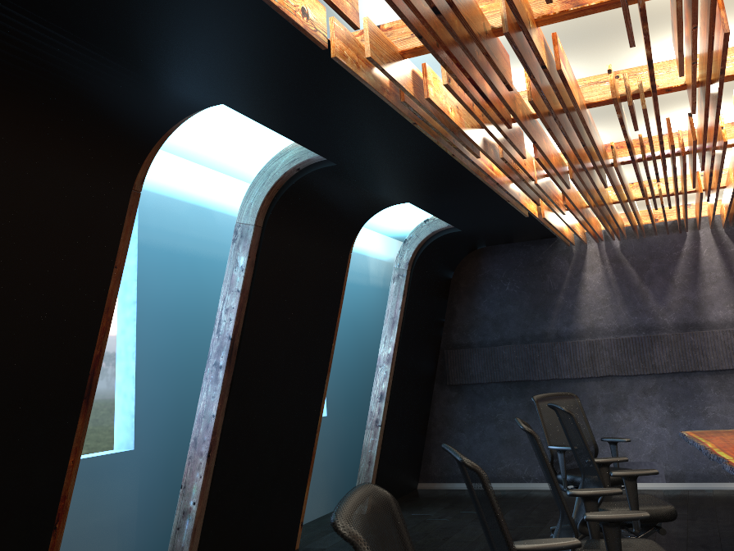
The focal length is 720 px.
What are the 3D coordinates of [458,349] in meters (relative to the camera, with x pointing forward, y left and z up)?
(9.81, -1.22, -0.97)

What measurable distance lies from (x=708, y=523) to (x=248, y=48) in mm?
6085

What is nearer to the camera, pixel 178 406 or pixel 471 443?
pixel 178 406

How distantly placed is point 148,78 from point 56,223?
90 centimetres

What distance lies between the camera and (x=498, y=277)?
382 inches

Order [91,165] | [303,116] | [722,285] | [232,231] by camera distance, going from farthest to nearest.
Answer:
[722,285] > [232,231] > [303,116] > [91,165]

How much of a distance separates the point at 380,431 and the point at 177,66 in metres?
5.80

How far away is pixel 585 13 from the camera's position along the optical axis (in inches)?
129

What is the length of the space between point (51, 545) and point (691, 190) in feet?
20.9

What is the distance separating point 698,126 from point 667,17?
102 centimetres

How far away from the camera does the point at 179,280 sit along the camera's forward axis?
6439 mm

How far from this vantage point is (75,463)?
422 cm

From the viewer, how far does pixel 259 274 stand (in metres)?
5.57

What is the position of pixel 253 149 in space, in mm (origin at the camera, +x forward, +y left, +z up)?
(6516, 1041, 1153)

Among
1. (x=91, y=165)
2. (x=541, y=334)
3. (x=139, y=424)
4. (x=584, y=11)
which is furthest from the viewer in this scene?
(x=541, y=334)

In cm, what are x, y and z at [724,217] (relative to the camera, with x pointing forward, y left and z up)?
(806, -400, 65)

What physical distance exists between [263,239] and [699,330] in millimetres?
5738

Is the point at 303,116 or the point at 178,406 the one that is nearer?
the point at 303,116

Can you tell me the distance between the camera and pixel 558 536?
3882mm

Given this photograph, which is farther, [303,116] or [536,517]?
[536,517]

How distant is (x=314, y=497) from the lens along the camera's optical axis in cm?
832

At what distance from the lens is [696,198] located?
295 inches

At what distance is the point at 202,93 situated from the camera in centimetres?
382
